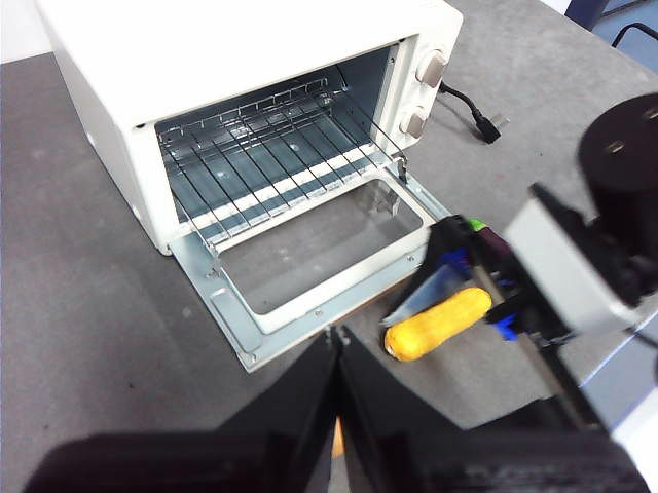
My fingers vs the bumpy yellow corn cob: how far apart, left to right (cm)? 7.2 cm to the right
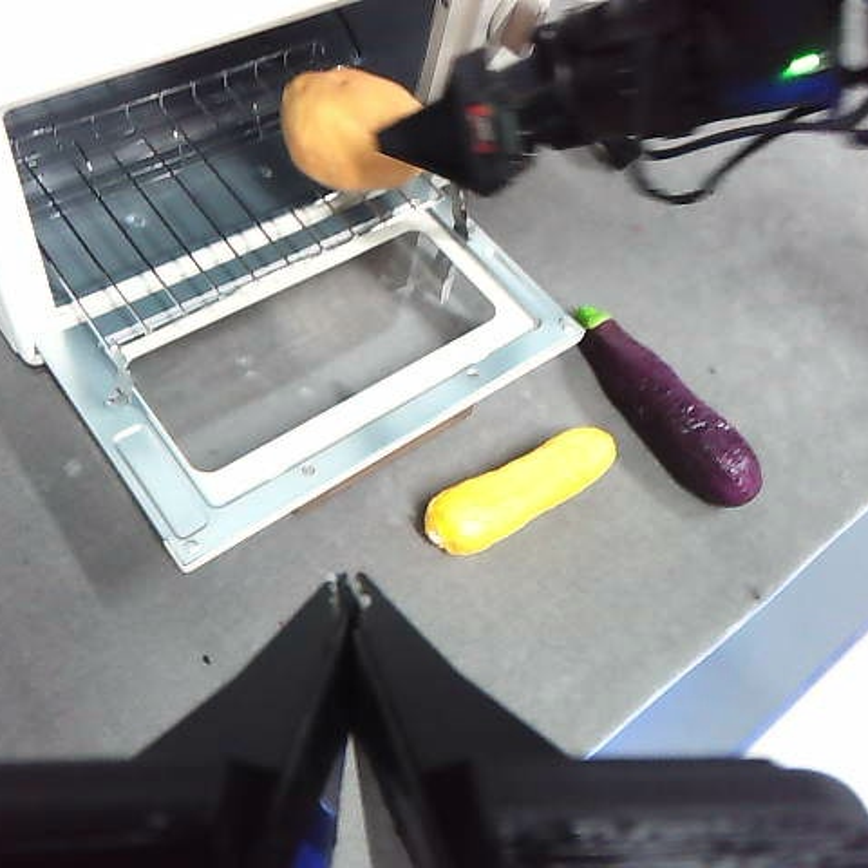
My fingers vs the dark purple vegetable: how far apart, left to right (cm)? 20.7 cm to the right
